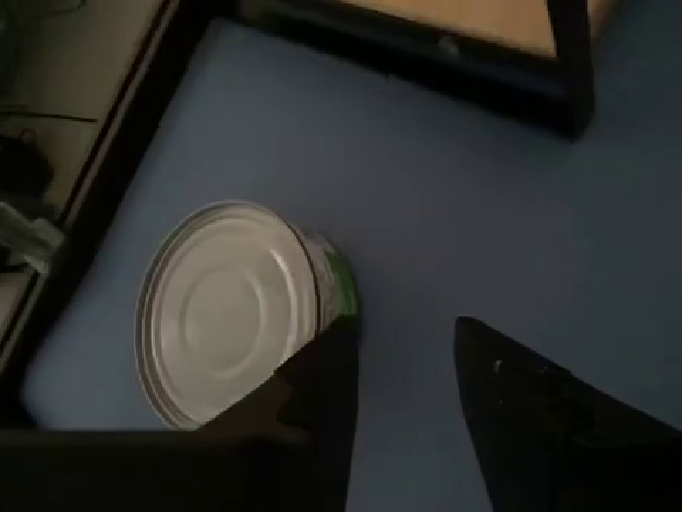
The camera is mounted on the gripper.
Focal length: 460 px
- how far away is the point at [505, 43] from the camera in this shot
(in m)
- It's roughly 0.117 m from the lens.
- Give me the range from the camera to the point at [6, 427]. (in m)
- Somewhere near 0.253 m.
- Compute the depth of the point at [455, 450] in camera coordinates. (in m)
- 0.145 m from the camera.
